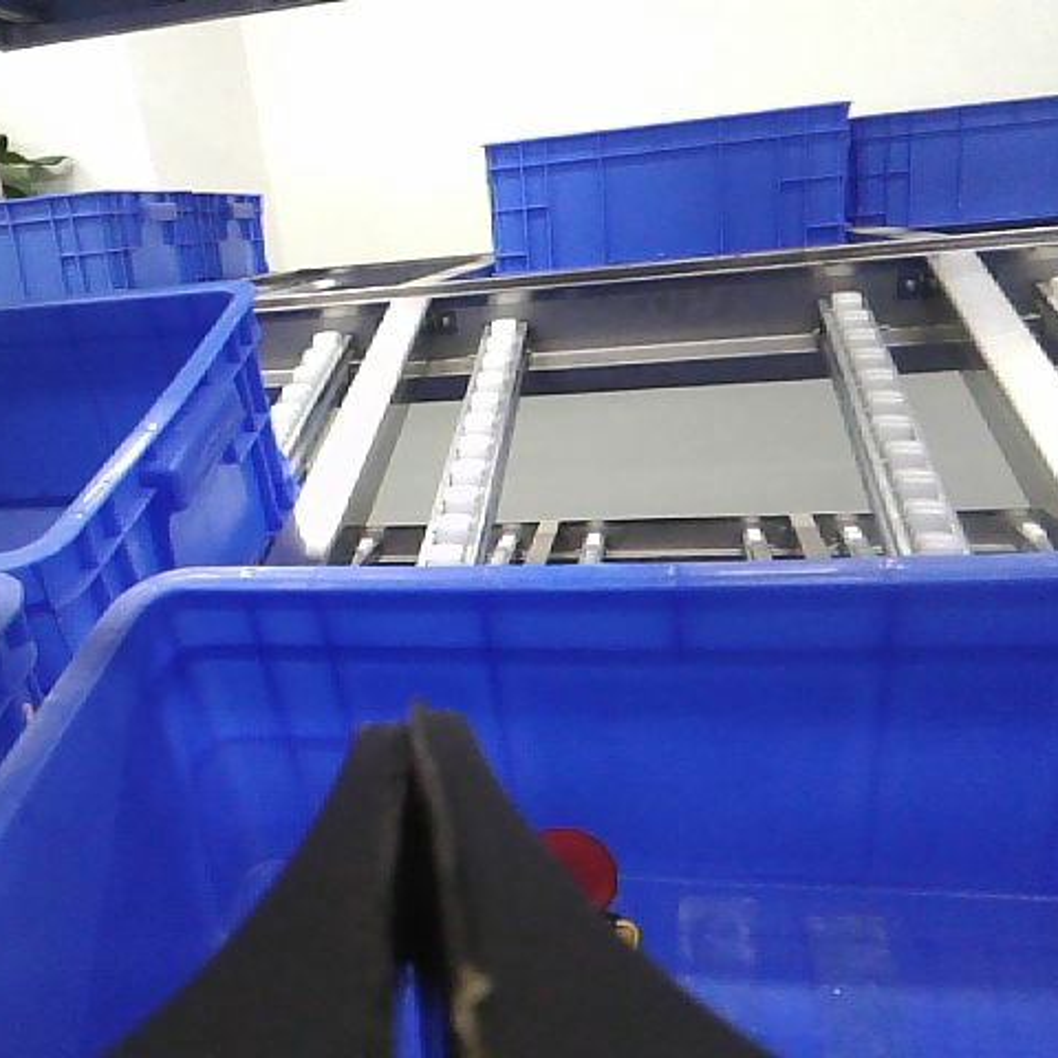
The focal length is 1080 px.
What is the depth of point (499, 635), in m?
0.399
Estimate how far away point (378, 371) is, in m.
0.897
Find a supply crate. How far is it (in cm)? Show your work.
Position in the image: (746, 181)
Opposite edges: (495, 205), (844, 172)
Size in pixels = √((844 − 495)² + (205 − 172)²) = 351 px
True size ≈ 38.8 cm
Distance from the camera = focal length × true size ÷ size in pixels = 1080 × 38.8 ÷ 351 = 119.4 cm
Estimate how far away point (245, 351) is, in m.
0.662
